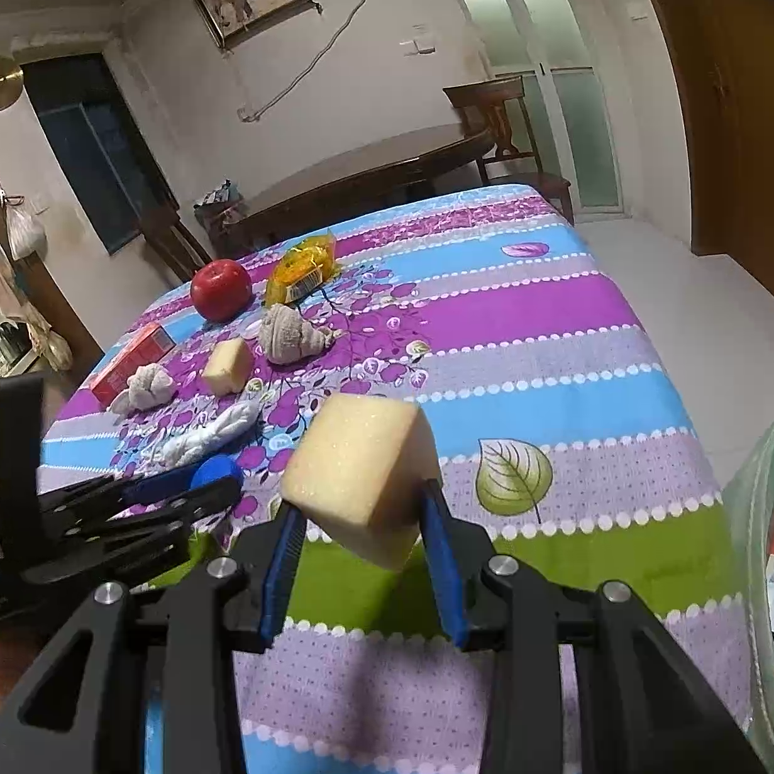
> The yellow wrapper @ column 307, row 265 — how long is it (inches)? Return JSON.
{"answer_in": 3.6}
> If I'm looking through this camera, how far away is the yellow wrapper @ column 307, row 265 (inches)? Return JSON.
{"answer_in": 15.5}
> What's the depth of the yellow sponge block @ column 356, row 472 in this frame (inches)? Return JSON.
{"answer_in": 3.9}
